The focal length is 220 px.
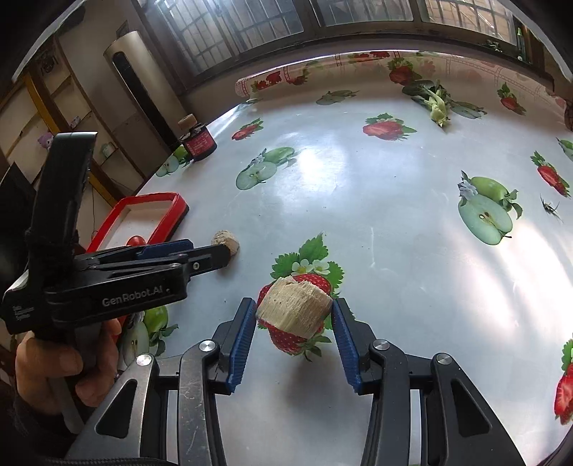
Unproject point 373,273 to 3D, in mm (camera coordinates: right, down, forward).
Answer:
(59, 19, 151)

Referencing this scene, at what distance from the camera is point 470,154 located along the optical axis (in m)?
0.182

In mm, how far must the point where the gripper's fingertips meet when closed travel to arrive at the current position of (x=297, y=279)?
42

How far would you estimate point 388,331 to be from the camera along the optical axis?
0.125 metres

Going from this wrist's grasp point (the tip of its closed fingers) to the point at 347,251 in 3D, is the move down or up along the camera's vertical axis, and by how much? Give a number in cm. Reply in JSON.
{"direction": "up", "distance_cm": 3.3}

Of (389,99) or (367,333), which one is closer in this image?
(367,333)

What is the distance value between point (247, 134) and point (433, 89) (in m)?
0.363

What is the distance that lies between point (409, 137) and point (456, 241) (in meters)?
0.165

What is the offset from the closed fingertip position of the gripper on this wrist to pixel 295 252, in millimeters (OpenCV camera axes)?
(1, -32, 55)

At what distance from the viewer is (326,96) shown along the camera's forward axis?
1.294 feet

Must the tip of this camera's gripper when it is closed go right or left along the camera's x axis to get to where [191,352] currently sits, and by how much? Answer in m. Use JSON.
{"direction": "left", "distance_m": 0.040}

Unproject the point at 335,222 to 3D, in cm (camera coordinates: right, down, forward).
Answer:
(3.8, -2.1, 18.9)

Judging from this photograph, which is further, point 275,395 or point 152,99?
point 152,99

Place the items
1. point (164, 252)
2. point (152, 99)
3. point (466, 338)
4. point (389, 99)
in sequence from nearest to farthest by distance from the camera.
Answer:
point (466, 338), point (164, 252), point (389, 99), point (152, 99)

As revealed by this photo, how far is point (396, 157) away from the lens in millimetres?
214

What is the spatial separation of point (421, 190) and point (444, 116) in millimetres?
163

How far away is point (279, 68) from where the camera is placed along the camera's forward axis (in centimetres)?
39.3

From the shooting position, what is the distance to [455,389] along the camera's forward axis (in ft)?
0.162

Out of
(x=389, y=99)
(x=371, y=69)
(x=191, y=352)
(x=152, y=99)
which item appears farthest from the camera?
(x=152, y=99)

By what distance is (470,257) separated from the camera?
128 mm

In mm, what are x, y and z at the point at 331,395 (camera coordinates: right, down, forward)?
(24, 92, 112)

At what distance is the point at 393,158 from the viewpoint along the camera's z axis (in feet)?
0.705

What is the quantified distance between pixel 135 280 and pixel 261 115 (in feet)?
1.528

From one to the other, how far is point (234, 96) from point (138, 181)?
1.198m

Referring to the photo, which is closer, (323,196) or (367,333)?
(367,333)

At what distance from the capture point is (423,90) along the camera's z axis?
26.8cm

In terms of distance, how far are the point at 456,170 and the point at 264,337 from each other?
0.805 feet
